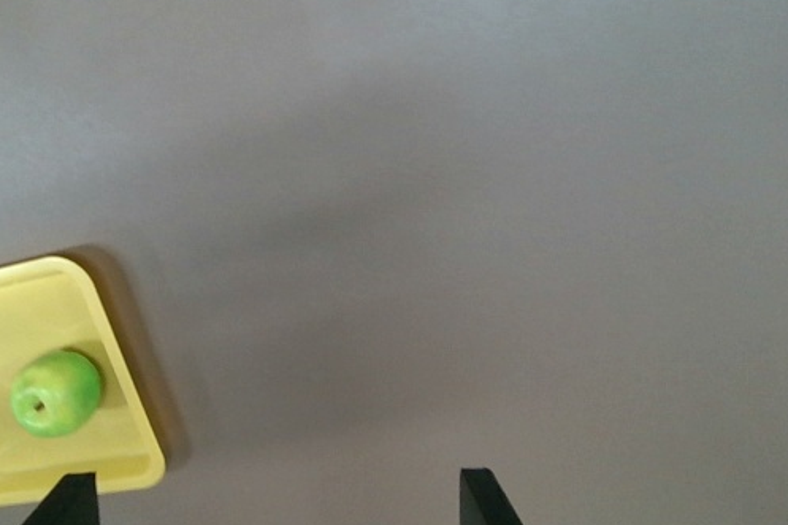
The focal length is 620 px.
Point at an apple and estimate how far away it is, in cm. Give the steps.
Pixel: (57, 390)
Opposite edges: (27, 365), (84, 422)
Span in pixels = √((84 - 27)² + (422 - 365)²) = 81 px
True span ≈ 7.7 cm
Depth = focal length · true span / span in pixels = 620 · 7.7 / 81 = 58.9 cm
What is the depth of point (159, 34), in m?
0.51
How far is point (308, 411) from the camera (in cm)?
61.6
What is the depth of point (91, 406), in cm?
60.6
